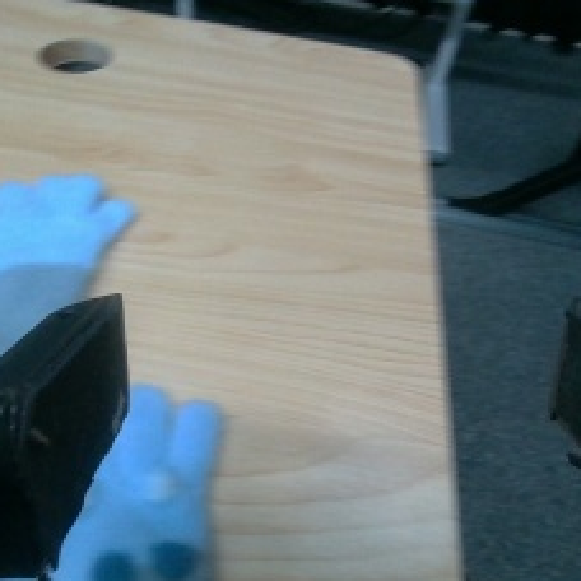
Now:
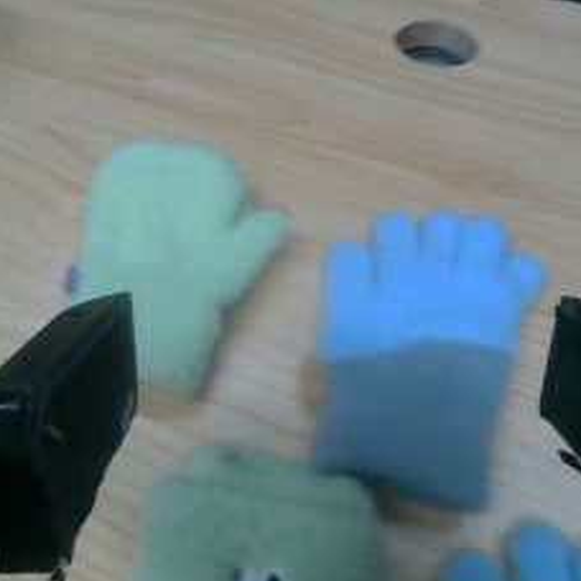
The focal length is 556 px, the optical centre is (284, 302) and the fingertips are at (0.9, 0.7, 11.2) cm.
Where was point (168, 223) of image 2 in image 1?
out of view
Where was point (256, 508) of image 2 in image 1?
out of view
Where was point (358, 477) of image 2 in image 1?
out of view
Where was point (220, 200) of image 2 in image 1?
out of view
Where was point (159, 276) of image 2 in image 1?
out of view
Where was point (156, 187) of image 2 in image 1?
out of view
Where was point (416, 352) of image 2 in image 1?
[2, 277]
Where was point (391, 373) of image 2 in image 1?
out of view
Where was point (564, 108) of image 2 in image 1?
[175, 96]
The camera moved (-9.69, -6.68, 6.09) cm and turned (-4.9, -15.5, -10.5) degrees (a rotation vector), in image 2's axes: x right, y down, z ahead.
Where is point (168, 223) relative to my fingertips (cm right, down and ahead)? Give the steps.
Match in image 1: out of view, so can't triangulate
Estimated depth ≈ 22.6 cm
Right of the camera = (x - centre x) × depth / focal length = (168 - 284) × 22.6 / 556 = -4.7 cm
Down from the camera = (y - centre y) × depth / focal length = (223 - 302) × 22.6 / 556 = -3.2 cm
Offset = (right, down, depth) - fingertips = (-4.7, -3.2, 22.6) - (0.9, 0.7, 11.2) = (-5.6, -3.9, 11.4) cm
Would the fingertips close on that exact spot? no
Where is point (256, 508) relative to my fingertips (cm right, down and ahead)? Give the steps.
Match in image 1: out of view, so can't triangulate
Estimated depth ≈ 15.8 cm
Right of the camera = (x - centre x) × depth / focal length = (256 - 284) × 15.8 / 556 = -0.8 cm
Down from the camera = (y - centre y) × depth / focal length = (508 - 302) × 15.8 / 556 = 5.9 cm
Offset = (right, down, depth) - fingertips = (-0.8, 5.9, 15.8) - (0.9, 0.7, 11.2) = (-1.7, 5.2, 4.6) cm
Would the fingertips close on that exact spot? no
